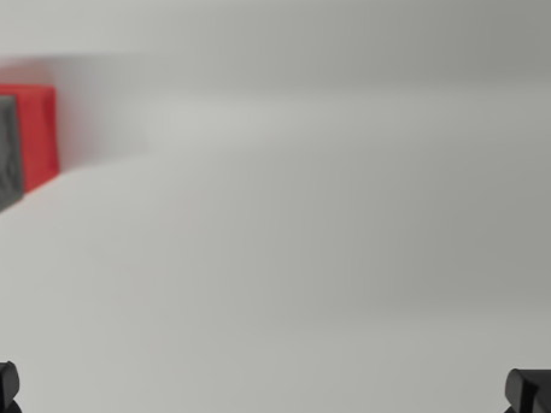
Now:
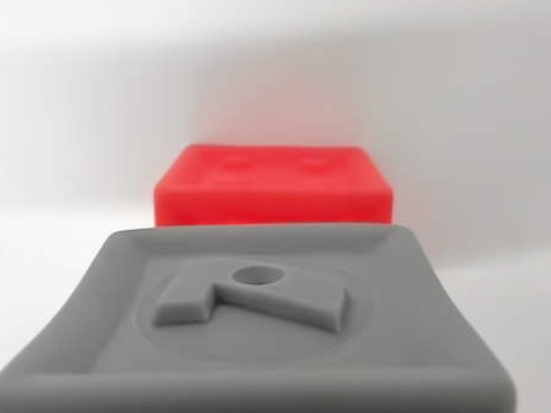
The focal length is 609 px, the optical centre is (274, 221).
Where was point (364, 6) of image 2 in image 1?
[45, 14]
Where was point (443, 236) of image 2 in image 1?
[101, 134]
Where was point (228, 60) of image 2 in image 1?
out of view
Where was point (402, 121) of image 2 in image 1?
[72, 72]
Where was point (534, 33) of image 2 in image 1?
[131, 29]
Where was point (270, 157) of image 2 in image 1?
out of view
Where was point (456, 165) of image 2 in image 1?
[103, 96]
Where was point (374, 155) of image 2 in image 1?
[60, 90]
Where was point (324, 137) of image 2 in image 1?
[33, 80]
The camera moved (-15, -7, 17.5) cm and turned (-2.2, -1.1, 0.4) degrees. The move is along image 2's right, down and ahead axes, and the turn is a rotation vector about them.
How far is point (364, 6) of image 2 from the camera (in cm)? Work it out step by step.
Match in image 1: (45, 14)
Lens distortion: small
Corrected for the turn = (45, 14) rotated by (2.2, 1.1, -0.4) degrees = (54, -9)
Shift in x = 54 - 364 = -310 px
Pixels from centre = 54 - 274 = -220 px
Depth = (focal length * move right - pixels from centre * move ahead) / shift = (609 * (-15) - (-220) * 17.5) / (-310) = (-9135 - (-3850)) / (-310) = -5285 / (-310) = 17.0 cm
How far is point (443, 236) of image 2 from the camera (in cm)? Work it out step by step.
Match in image 1: (101, 134)
Lens distortion: small
Corrected for the turn = (101, 134) rotated by (2.2, 1.1, -0.4) degrees = (112, 112)
Shift in x = 112 - 443 = -331 px
Pixels from centre = 112 - 274 = -162 px
Depth = (focal length * move right - pixels from centre * move ahead) / shift = (609 * (-15) - (-162) * 17.5) / (-331) = (-9135 - (-2835)) / (-331) = -6300 / (-331) = 19.0 cm
